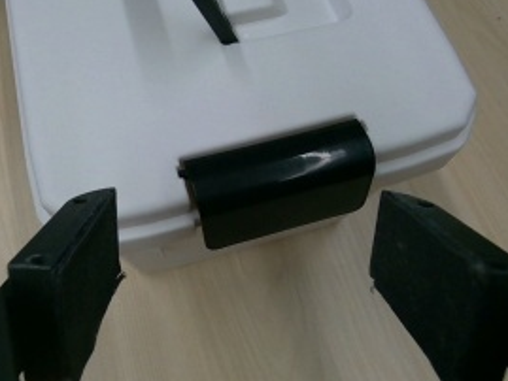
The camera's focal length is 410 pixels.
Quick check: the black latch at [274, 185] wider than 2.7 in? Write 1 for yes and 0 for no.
0
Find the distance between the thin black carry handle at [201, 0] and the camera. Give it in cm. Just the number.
14.7
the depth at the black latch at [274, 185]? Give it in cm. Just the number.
14.7
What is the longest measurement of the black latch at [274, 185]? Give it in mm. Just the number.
67
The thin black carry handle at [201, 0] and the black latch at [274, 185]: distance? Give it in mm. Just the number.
72
